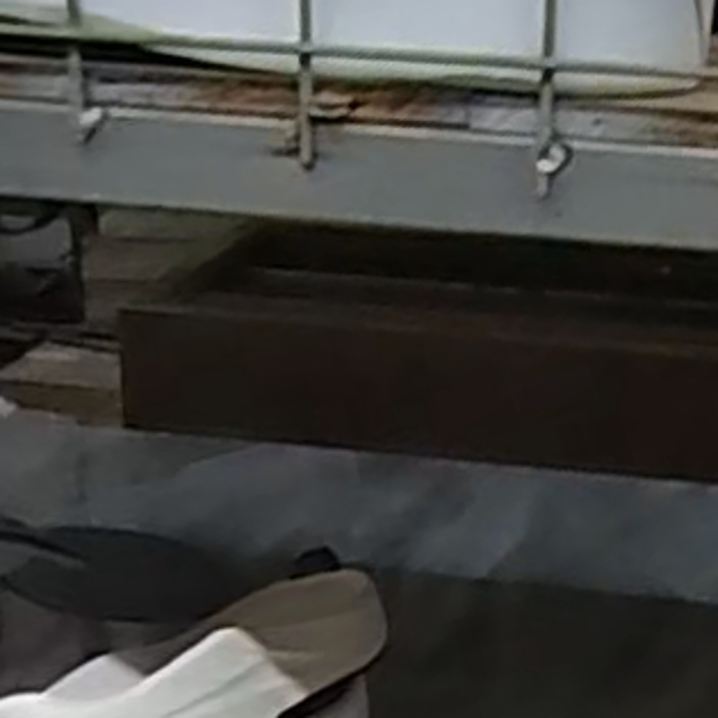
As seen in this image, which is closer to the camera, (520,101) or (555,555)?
(520,101)

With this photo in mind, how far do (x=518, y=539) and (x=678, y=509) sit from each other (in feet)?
0.427

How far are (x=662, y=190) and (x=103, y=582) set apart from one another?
2.174ft

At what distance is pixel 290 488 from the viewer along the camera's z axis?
3.538 feet

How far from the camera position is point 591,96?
0.371 metres

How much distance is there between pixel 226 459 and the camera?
1116 millimetres

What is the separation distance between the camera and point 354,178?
39.2 cm

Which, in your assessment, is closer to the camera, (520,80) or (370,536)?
(520,80)

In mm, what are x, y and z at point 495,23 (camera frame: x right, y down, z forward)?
(39, -96, 392)

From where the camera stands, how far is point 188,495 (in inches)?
43.21

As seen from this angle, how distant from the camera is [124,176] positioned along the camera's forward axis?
0.410 metres

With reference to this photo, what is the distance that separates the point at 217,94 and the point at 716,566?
0.636 m

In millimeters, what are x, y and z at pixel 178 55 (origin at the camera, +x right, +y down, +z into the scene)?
(-49, -85, 393)

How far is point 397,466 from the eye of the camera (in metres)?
1.103

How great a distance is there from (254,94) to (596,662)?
1.730 ft

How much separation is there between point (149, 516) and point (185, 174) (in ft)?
2.384

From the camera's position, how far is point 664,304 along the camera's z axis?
194.6 cm

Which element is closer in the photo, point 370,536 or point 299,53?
point 299,53

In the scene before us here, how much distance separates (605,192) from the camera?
1.228ft

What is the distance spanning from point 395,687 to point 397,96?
50.4 centimetres

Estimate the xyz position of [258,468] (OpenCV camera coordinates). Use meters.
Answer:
(-0.078, 0.087, 1.109)
